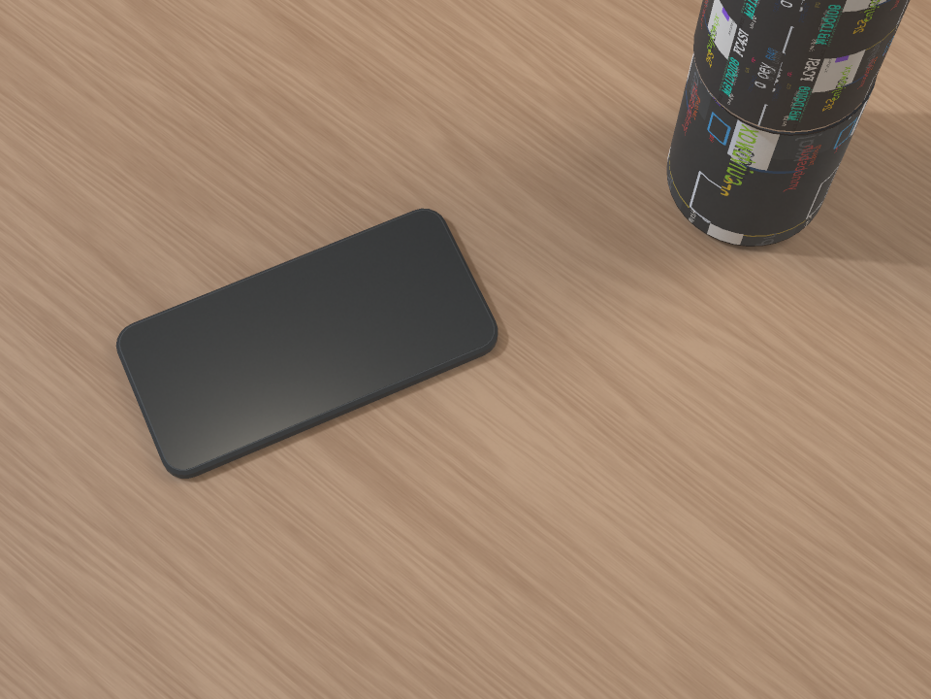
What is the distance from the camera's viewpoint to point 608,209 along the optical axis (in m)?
0.778

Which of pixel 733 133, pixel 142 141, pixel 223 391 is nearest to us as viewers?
pixel 733 133

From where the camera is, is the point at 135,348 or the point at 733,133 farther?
the point at 135,348

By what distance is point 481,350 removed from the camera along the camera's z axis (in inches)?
29.26

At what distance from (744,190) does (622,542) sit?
15.8 centimetres

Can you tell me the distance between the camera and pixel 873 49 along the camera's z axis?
62.1cm

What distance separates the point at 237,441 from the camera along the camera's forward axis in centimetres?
72.5

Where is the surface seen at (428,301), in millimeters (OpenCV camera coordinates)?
(-17, -21, 751)

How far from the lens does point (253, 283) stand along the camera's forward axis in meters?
0.753

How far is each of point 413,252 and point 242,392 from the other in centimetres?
10.0

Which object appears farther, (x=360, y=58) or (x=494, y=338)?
(x=360, y=58)

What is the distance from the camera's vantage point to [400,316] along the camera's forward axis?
74.8cm

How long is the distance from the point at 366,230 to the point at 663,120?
15.2 cm

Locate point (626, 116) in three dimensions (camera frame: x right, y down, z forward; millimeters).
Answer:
(76, -109, 797)

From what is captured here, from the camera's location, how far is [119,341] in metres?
0.742

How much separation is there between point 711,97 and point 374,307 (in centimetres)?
17.6

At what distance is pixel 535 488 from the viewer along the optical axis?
727mm

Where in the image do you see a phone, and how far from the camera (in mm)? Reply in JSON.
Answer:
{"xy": [304, 342], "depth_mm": 743}
